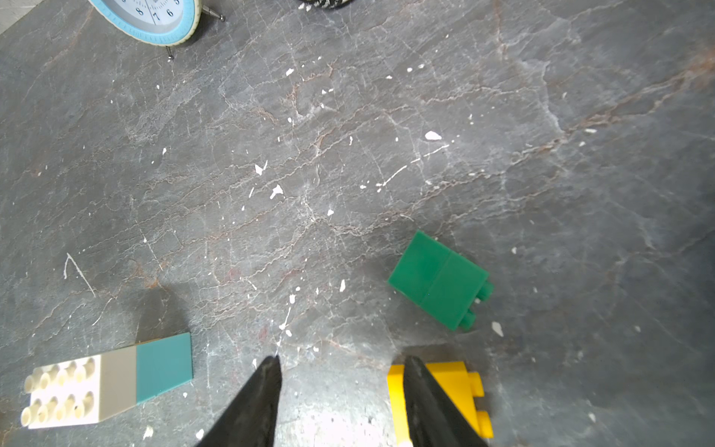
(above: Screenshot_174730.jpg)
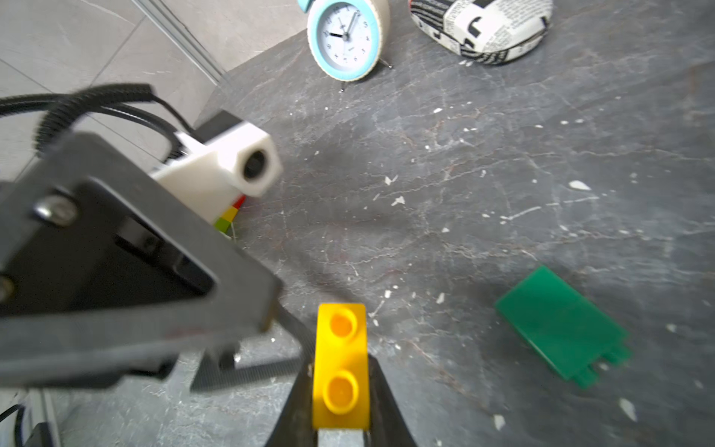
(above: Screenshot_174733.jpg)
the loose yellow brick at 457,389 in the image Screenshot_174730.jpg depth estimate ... 12 cm
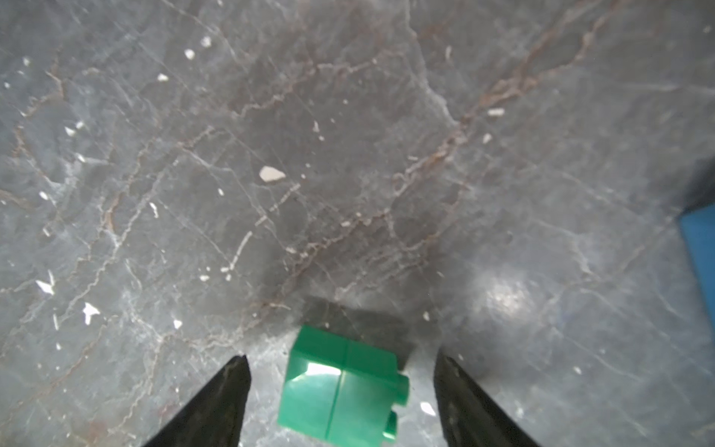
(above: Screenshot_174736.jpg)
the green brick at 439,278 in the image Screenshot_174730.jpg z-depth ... 13 cm
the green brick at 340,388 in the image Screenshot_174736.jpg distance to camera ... 9 cm
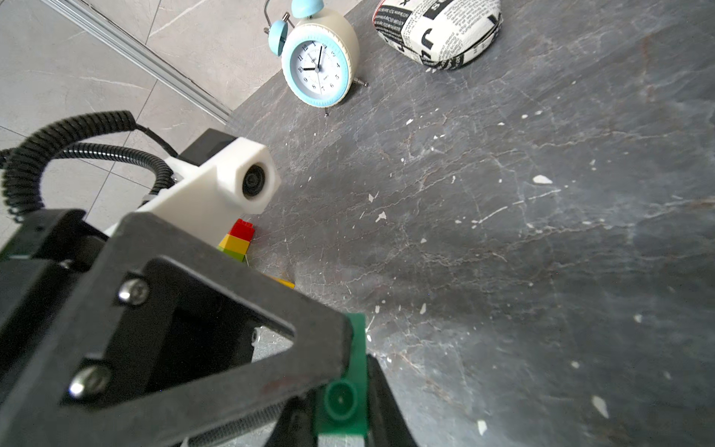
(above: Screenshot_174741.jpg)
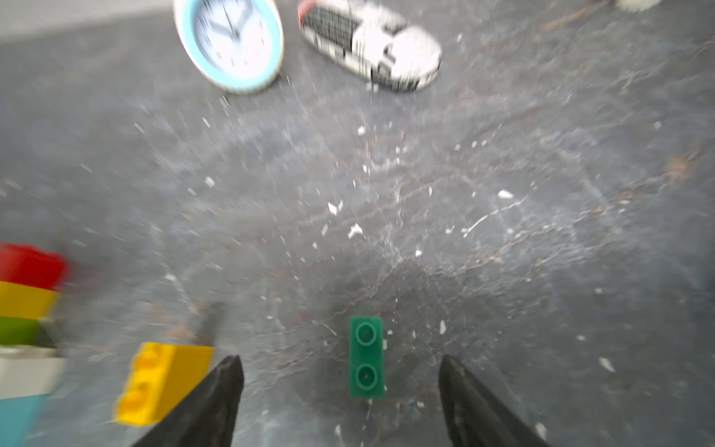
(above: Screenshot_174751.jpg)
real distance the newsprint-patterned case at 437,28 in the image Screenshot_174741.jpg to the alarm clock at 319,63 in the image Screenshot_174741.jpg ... 13 cm
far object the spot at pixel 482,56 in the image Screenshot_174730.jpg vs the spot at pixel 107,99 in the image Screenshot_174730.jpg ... The spot at pixel 107,99 in the image Screenshot_174730.jpg
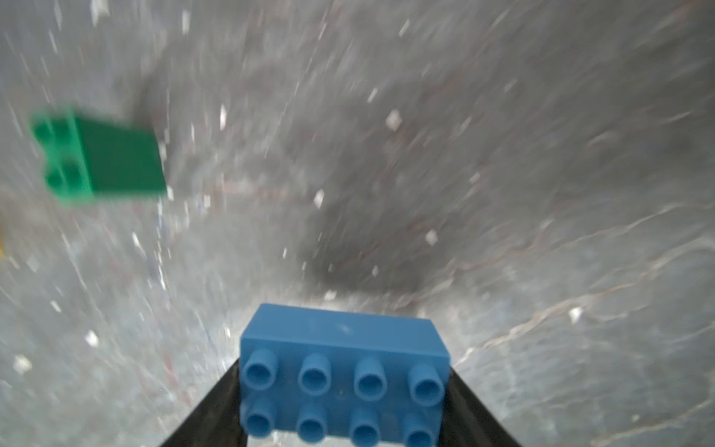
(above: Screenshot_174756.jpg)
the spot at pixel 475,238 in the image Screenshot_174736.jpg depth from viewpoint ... 9 cm
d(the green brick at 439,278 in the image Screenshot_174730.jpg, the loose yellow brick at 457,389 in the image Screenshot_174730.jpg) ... 5 cm
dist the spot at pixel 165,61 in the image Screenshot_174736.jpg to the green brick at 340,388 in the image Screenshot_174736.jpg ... 12 cm
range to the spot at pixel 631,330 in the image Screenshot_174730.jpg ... 12 cm
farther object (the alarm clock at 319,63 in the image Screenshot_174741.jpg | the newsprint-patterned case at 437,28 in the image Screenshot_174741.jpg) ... The alarm clock
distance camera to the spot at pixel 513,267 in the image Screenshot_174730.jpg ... 14 cm
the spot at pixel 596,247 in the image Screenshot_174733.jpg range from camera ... 14 cm
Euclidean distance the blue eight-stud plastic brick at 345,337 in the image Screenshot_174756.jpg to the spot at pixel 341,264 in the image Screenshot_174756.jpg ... 6 cm
